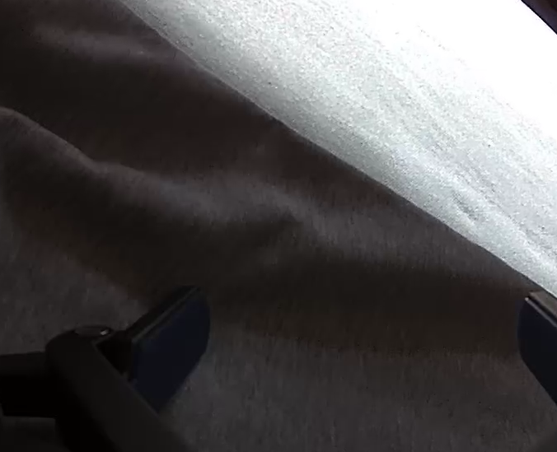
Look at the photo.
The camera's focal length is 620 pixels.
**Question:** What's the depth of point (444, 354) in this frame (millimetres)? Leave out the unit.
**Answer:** 199

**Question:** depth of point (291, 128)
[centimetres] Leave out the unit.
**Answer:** 22.2

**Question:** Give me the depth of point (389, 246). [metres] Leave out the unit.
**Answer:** 0.205

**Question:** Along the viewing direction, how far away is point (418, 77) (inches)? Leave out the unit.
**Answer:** 12.9

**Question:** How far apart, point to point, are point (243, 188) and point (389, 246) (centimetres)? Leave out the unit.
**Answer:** 5.6

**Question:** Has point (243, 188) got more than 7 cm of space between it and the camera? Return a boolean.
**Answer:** True

